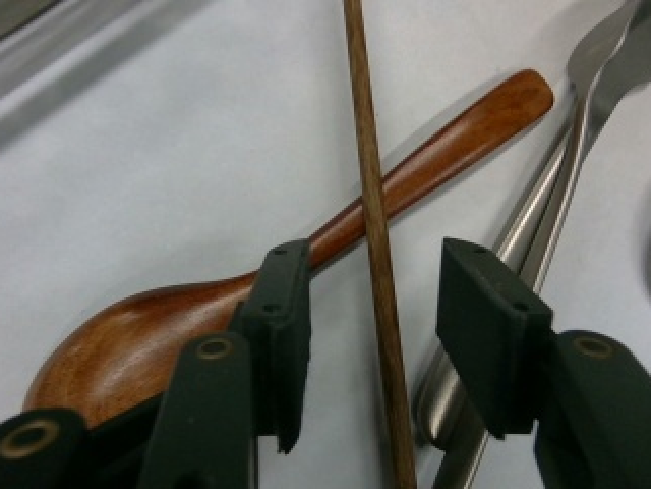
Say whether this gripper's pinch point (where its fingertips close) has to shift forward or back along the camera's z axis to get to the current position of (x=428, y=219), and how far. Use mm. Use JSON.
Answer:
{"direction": "forward", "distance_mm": 22}

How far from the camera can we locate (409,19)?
0.140 metres

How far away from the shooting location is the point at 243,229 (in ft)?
0.423

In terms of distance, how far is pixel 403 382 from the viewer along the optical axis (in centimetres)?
12.4

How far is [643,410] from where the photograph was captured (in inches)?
2.12

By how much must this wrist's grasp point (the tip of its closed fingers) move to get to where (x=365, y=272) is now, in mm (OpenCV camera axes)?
(-1, 1, 19)

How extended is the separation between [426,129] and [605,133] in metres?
0.063

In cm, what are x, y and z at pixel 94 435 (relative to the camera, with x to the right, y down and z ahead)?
(-3.2, 2.6, 6.2)

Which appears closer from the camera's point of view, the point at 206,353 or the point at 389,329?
the point at 206,353

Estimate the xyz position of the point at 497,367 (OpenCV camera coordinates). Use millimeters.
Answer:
(29, 21, 74)

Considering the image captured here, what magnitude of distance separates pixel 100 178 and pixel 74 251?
0.022m

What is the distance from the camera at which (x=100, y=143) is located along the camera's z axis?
0.127m

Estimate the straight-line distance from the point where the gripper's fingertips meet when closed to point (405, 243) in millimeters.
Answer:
25

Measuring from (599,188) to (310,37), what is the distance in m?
0.106

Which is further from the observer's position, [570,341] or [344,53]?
[344,53]

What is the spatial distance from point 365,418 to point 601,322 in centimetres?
8.2

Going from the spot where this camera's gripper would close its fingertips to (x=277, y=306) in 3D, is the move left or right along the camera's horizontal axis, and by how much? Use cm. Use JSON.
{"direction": "left", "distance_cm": 2.1}

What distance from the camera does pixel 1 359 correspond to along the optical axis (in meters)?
0.119

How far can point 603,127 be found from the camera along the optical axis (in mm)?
143

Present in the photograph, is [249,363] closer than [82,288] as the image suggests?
Yes

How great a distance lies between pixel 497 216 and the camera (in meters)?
0.138

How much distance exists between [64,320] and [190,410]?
3.35 inches

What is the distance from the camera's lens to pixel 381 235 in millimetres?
125

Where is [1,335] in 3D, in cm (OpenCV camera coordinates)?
(-8.6, 2.4, 11.9)
